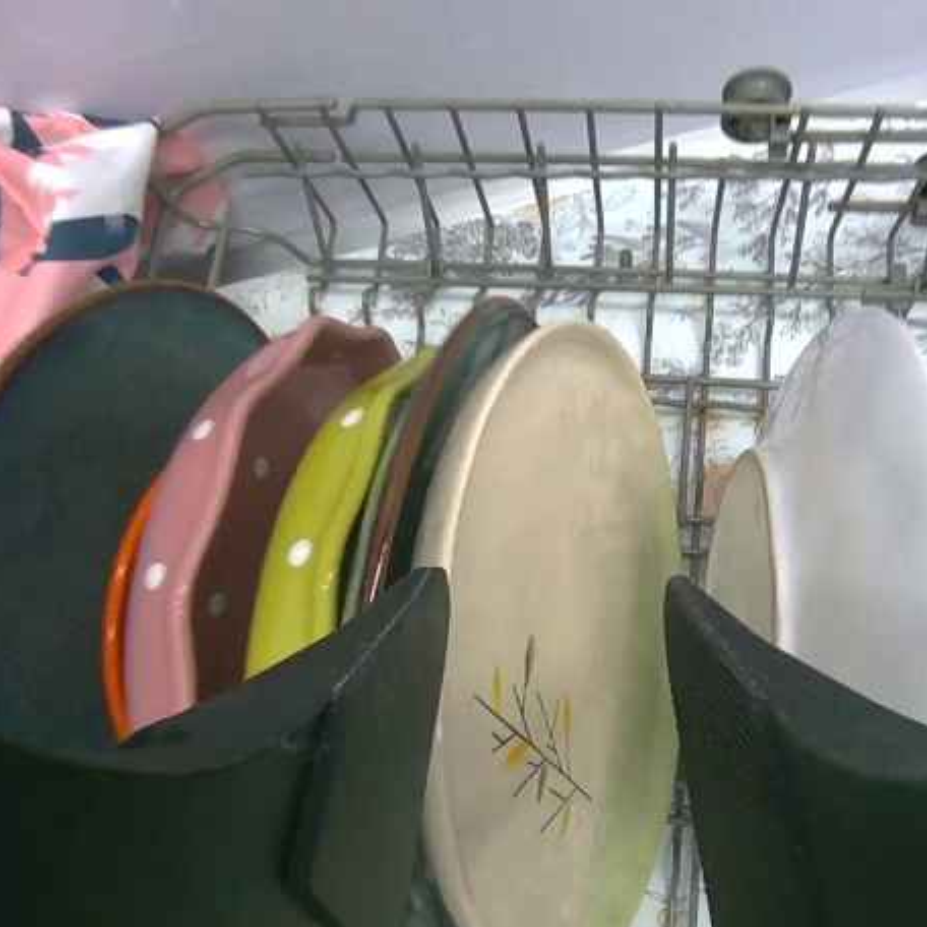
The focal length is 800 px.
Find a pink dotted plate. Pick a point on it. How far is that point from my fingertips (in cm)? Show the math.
Where the fingertips would meet: at (550, 592), depth ≈ 14.9 cm
Pink dotted plate: at (240, 448), depth ≈ 20.1 cm
Ahead = object depth - fingertip depth = 20.1 - 14.9 = 5.2 cm
Right of the fingertips ≈ -7.8 cm
Down from the fingertips ≈ -3.0 cm
Total distance = √(ahead² + right² + down²) = √(5.2² + (-7.8)² + (-3.0)²) = 9.8 cm
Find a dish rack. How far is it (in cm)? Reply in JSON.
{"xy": [883, 232], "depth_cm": 39.9}
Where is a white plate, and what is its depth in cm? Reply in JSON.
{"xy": [547, 527], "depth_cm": 24.0}
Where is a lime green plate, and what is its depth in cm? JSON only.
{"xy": [295, 610], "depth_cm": 18.6}
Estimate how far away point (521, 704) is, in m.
0.224
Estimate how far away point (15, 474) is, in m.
0.199
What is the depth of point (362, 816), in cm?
9.1
